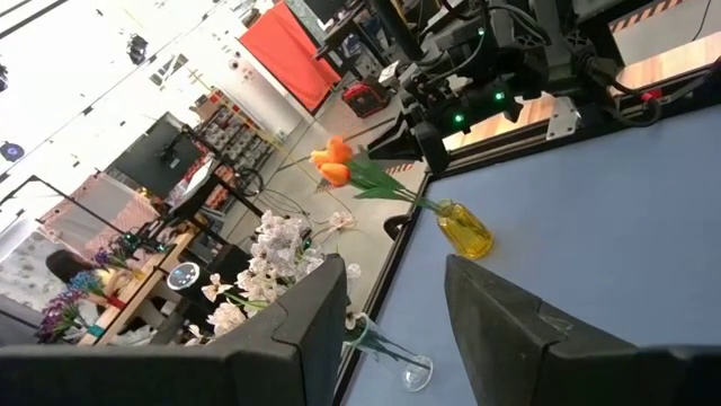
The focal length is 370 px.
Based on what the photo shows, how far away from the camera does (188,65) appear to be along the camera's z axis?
5146 mm

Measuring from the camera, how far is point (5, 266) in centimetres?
335.7

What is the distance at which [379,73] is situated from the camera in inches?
176.88

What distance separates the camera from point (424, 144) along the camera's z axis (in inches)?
17.58

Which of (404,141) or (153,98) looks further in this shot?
(153,98)

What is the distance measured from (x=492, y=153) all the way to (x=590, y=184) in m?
0.234

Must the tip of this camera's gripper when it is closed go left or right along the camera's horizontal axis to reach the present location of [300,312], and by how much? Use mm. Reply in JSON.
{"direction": "left", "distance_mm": 22}

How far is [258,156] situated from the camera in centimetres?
567.1

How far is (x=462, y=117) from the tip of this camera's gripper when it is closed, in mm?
429

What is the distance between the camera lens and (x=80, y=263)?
2667 millimetres

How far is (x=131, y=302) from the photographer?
94.61 inches

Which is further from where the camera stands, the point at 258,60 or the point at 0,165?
the point at 258,60

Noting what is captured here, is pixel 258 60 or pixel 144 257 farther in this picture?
pixel 258 60

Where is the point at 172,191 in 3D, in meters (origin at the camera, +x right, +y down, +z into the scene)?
(-1.553, -0.123, 2.955)

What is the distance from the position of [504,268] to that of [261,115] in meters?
5.625

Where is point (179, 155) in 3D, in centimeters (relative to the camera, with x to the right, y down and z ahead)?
(-154.8, -43.1, 305.4)

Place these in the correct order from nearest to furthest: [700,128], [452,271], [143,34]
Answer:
[452,271]
[700,128]
[143,34]

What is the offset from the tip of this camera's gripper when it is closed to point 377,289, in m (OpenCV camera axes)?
(0.018, 0.144, 0.611)

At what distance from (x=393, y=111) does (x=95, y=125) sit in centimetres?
362.7

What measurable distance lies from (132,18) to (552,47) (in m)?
5.785

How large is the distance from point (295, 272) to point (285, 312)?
0.310m

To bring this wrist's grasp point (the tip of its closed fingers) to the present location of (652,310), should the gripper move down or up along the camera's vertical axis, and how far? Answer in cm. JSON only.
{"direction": "down", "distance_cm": 9.6}

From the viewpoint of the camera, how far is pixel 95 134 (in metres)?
4.381

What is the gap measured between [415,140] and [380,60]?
13.752 feet

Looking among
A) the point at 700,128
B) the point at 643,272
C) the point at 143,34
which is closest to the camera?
the point at 643,272

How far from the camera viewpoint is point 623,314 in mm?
414

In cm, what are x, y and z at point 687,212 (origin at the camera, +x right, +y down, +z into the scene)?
(39.4, 0.8, 43.9)
